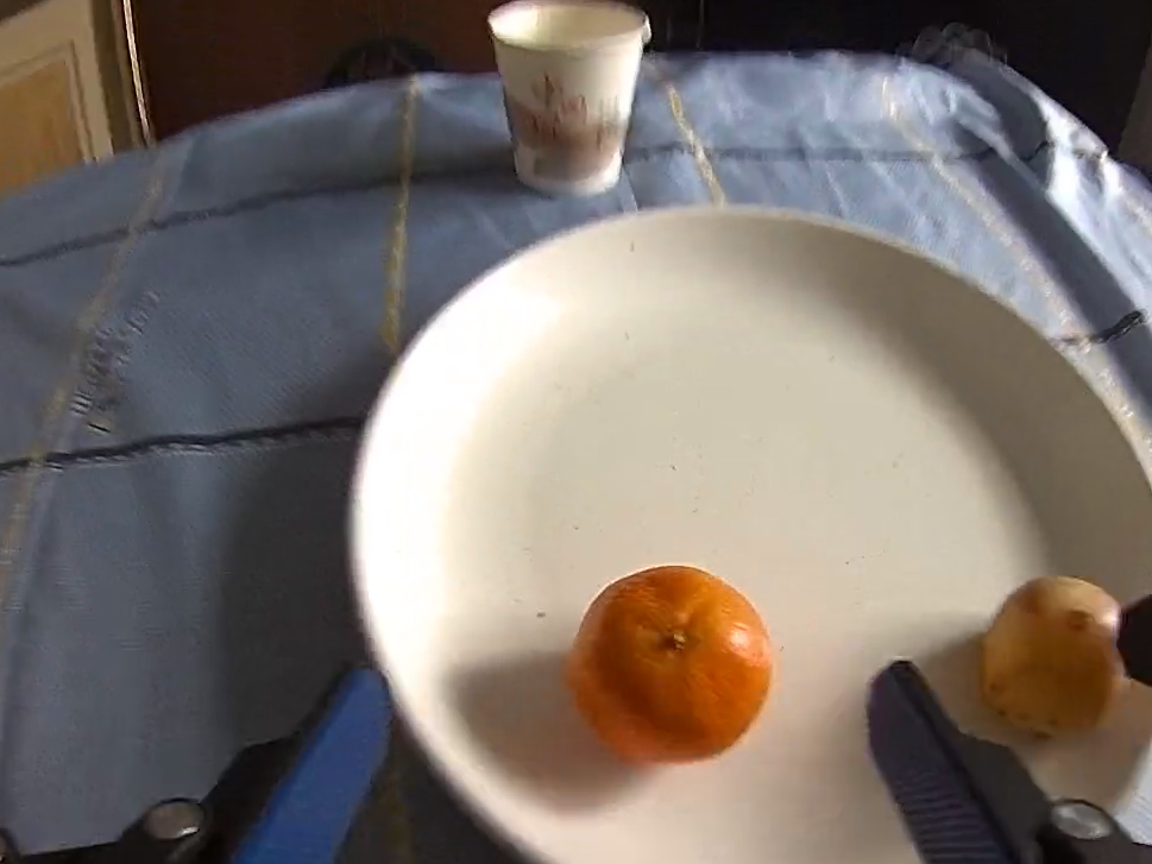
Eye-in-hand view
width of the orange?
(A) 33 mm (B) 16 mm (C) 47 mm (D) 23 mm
C
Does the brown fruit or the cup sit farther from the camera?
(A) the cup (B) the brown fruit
A
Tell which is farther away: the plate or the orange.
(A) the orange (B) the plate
B
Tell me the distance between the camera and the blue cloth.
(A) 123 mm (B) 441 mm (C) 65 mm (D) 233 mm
D
